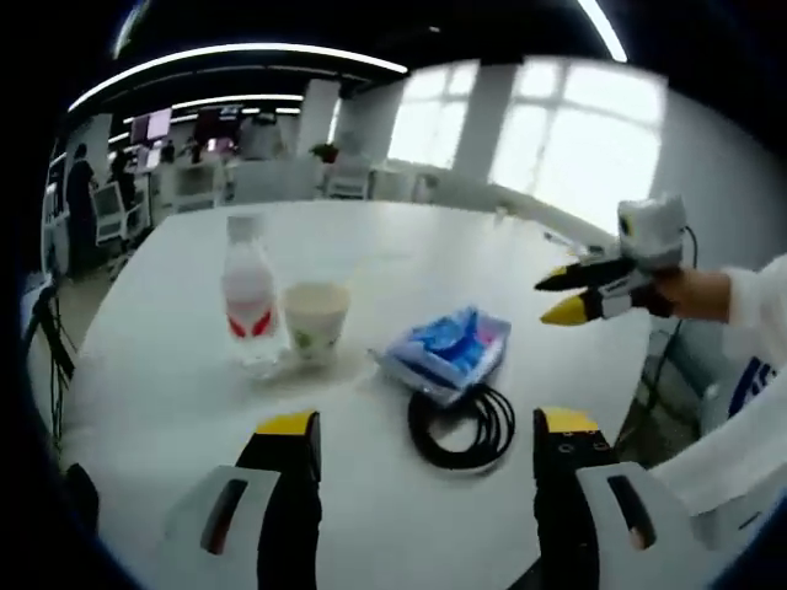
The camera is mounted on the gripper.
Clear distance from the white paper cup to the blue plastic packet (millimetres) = 36
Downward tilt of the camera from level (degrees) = 30
